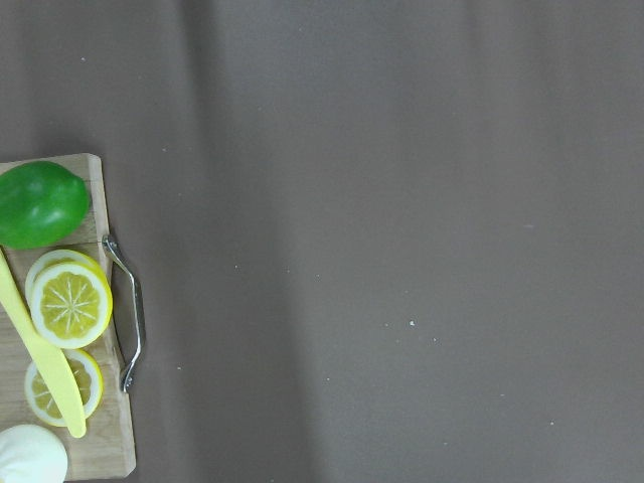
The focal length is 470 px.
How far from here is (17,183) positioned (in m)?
0.290

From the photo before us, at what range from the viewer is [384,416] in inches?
13.46

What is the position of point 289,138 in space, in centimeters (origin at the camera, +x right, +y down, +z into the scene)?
(-2.5, -7.4, 34.0)

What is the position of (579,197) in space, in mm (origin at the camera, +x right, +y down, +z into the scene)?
(180, -30, 328)

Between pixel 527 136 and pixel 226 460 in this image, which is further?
pixel 226 460

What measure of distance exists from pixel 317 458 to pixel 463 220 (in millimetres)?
205

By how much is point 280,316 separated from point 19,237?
0.587ft

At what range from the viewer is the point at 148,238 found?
349mm

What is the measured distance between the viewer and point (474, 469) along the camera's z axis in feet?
1.112

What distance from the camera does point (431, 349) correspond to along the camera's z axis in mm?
338

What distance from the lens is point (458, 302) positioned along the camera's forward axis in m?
0.336

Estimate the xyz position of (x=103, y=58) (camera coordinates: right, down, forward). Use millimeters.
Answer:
(-164, -135, 347)

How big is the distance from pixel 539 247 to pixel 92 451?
357 mm

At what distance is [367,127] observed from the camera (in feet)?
1.101

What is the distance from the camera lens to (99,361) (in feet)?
1.108

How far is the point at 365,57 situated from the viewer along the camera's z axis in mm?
334

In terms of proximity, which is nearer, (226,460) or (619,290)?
(619,290)

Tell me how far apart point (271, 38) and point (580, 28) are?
8.57 inches

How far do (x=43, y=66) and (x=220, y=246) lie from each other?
0.627 feet

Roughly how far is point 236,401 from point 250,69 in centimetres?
24.6
